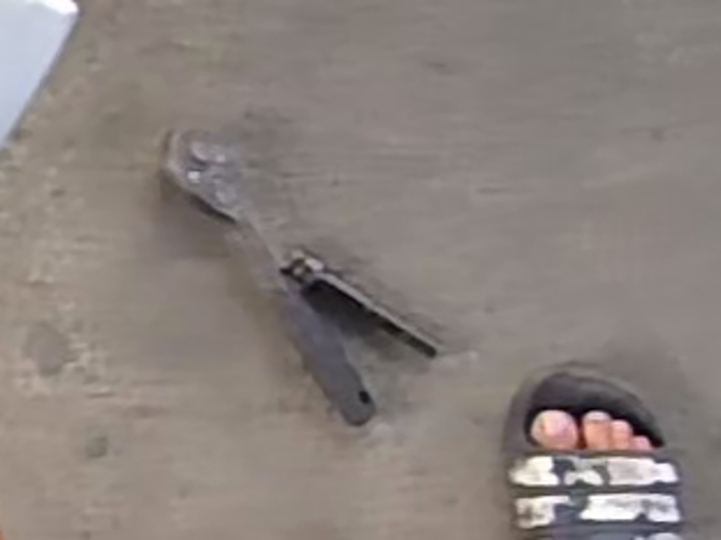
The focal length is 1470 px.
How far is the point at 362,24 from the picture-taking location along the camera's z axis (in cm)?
105.1

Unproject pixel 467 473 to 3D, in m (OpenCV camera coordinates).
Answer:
(0.079, 0.150, 1.084)

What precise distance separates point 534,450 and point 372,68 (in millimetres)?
299

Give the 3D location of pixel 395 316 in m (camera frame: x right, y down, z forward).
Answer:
(0.025, 0.034, 1.067)

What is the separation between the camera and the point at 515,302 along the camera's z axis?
1.072 metres

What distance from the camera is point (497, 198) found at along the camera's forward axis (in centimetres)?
106.5

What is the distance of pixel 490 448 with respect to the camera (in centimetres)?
108.1

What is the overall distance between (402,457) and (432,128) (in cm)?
24.2

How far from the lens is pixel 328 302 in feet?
3.434

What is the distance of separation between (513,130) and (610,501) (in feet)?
0.897

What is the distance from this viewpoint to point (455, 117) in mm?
1059

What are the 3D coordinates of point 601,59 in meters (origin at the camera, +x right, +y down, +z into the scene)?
(0.174, -0.153, 1.052)

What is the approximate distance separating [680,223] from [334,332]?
0.265 meters

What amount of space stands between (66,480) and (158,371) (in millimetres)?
101

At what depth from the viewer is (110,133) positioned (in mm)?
1047

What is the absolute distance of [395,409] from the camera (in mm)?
1076

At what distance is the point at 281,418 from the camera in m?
1.075

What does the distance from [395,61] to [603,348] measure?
25.6cm
